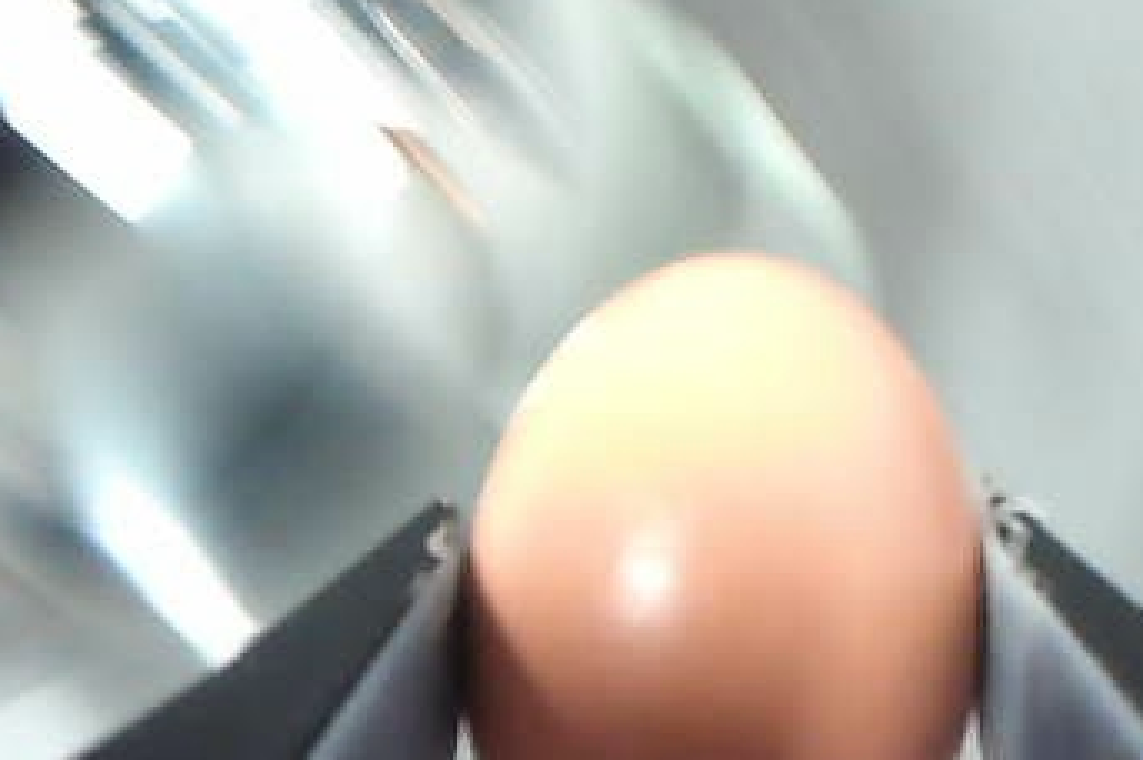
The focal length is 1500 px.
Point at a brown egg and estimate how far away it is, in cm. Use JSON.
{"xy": [724, 555], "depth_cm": 10.5}
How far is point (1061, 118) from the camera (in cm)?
37.8
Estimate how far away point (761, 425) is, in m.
0.111
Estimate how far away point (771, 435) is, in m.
0.111
